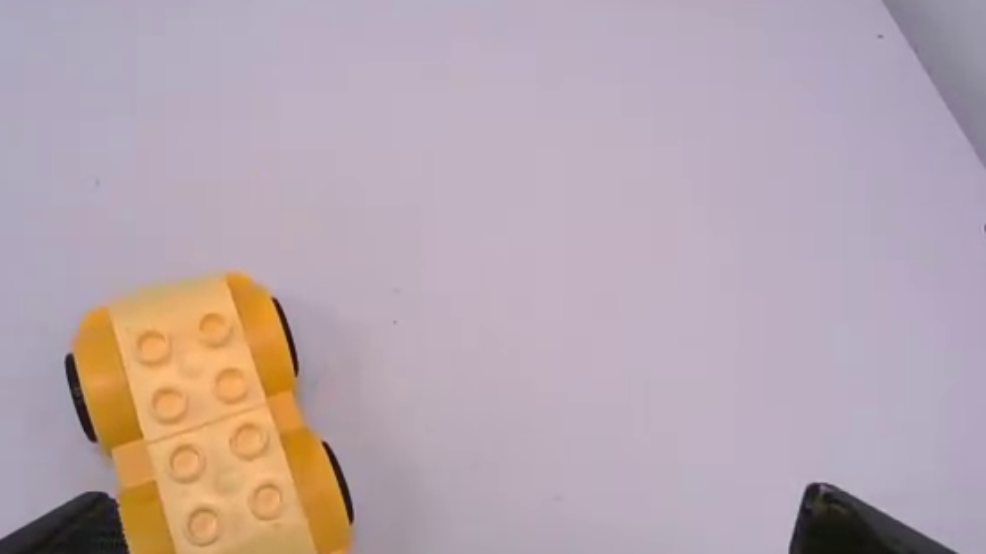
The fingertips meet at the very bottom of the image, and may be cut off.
Input: is the dark wheel seen at (68,362) left of the jaws
Options: No | Yes
Output: Yes
Input: How far forward of the tool tip is the dark wheel seen at (68,362), along the tool axis?
Options: 88 mm | 146 mm
Output: 88 mm
